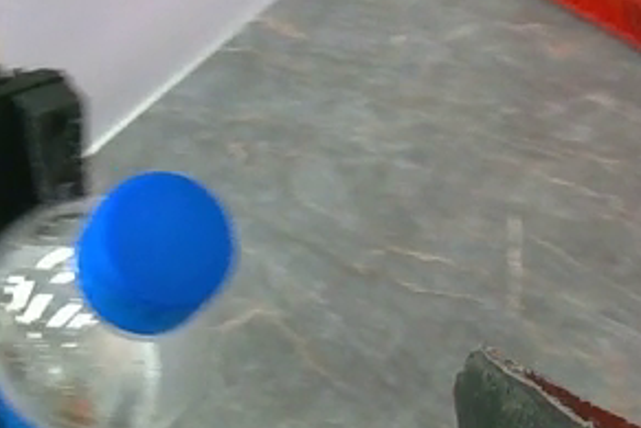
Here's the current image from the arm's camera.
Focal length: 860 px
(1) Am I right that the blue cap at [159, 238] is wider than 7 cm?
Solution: no
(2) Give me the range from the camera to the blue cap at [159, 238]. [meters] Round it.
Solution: 0.17 m
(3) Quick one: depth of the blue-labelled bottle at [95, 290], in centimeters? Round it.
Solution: 17 cm
